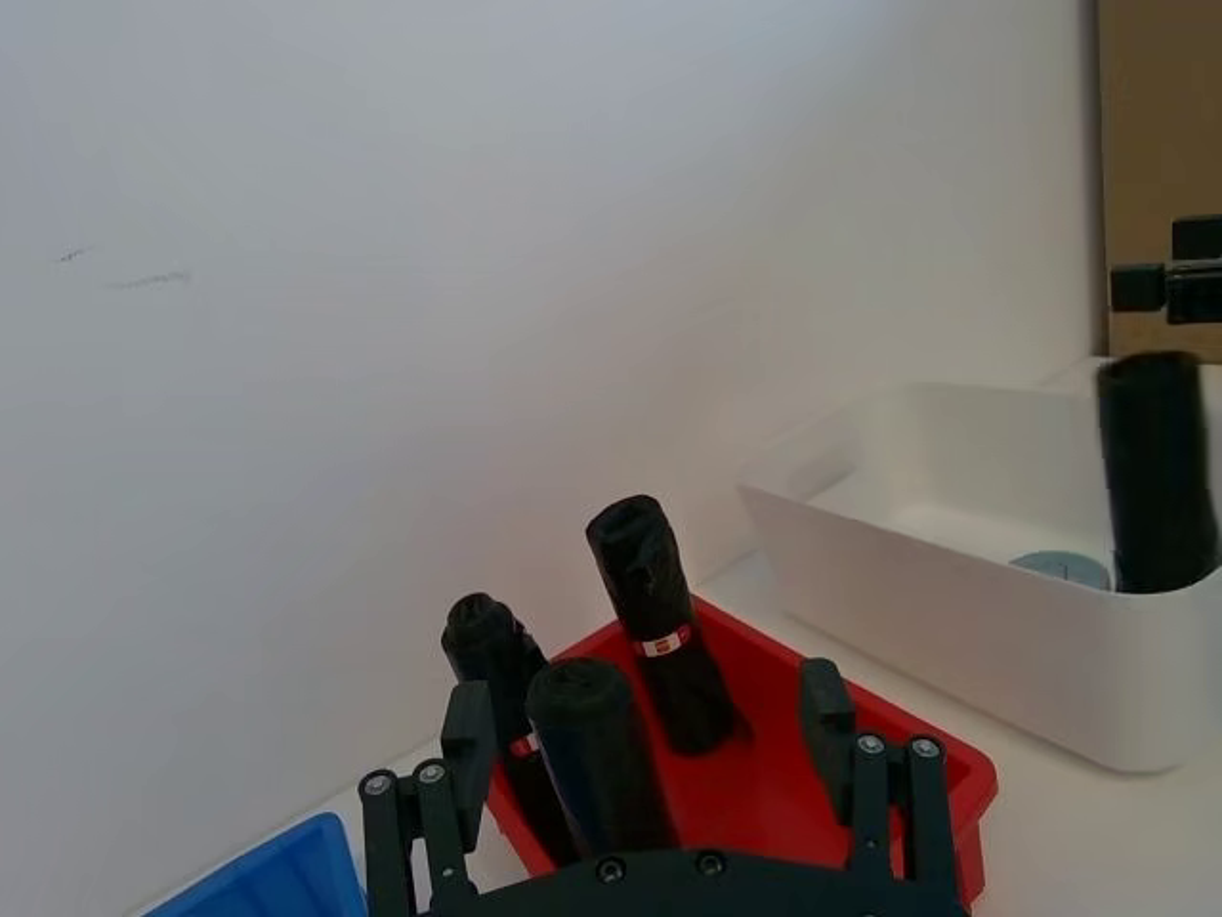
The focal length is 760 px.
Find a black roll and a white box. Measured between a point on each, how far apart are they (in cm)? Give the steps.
Black roll: at (631, 535), depth ≈ 39.3 cm
White box: at (892, 511), depth ≈ 62.6 cm
Offset across the image ≈ 22.3 cm
Depth offset = 62.6 − 39.3 = 23.3 cm
Straight-line distance = √(offset across the image² + depth offset²) = √(22.3² + 23.3²) = 32.3 cm
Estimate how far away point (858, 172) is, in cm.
63.8
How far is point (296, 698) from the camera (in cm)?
49.0
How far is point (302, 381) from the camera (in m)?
0.459
